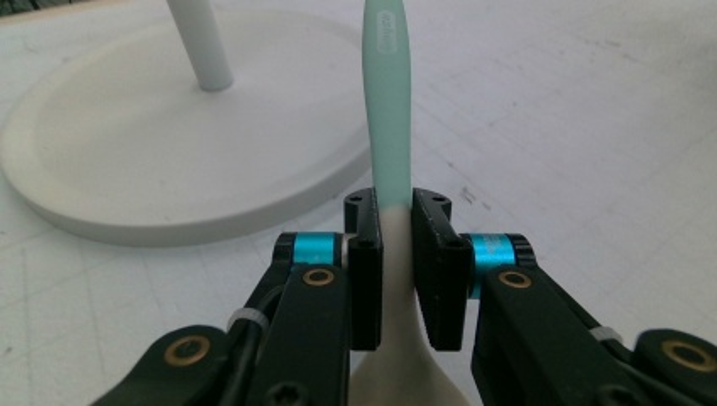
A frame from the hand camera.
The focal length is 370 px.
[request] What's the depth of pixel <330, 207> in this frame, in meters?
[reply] Maybe 0.161 meters.
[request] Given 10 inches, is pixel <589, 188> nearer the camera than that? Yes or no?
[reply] yes
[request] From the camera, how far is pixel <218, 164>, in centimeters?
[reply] Roughly 16.3 centimeters from the viewpoint.
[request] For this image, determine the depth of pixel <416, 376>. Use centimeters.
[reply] The camera is 9.1 centimeters from pixel <416, 376>.
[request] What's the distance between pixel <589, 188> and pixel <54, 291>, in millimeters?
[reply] roughly 226 millimeters
